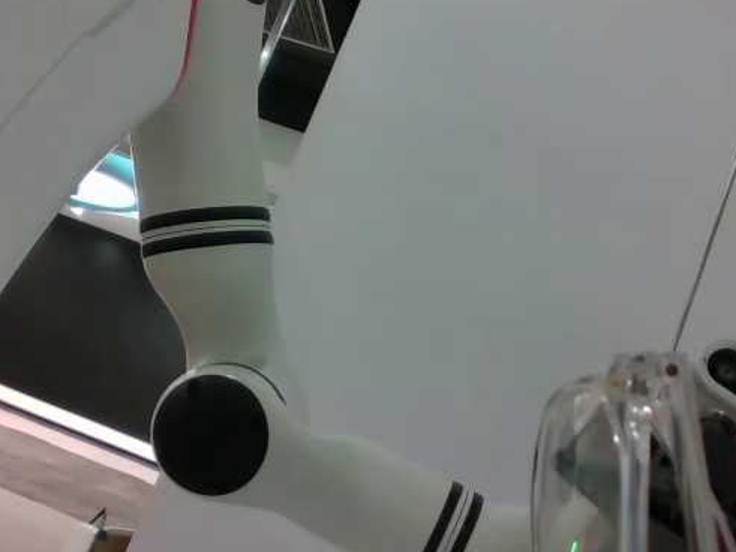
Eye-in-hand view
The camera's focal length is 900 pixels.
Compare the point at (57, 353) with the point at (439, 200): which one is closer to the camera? The point at (439, 200)
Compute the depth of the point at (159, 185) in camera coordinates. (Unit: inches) 19.5 inches
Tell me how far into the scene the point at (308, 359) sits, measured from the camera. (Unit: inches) 33.1 inches
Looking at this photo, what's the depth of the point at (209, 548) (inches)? 32.0 inches
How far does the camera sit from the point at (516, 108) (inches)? 35.2 inches
